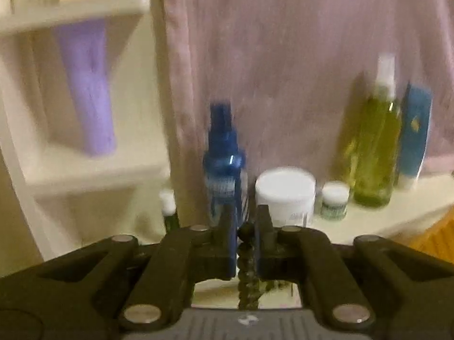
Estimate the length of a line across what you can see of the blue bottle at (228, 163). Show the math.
Physical size ≈ 3.7 cm
Endpoints: (203, 166), (245, 162)
Apparent size = √((245 - 203)² + (166 - 162)²) = 42 px
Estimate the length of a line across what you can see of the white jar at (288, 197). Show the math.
Physical size ≈ 5.7 cm
Endpoints: (256, 197), (314, 197)
Apparent size = 314 - 256 = 58 px
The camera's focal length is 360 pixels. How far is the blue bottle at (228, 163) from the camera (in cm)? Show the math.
Distance = focal length · physical size / apparent size = 360 · 3.7 / 42 = 31.7 cm
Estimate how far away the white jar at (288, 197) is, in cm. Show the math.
Distance = focal length · physical size / apparent size = 360 · 5.7 / 58 = 35.4 cm
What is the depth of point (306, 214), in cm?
34.1
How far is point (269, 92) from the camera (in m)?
0.342
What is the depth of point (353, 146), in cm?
39.5
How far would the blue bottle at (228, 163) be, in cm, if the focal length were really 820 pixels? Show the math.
Distance = focal length · physical size / apparent size = 820 · 3.7 / 42 = 72.2 cm
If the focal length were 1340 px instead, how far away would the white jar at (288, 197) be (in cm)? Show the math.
Distance = focal length · physical size / apparent size = 1340 · 5.7 / 58 = 131.7 cm
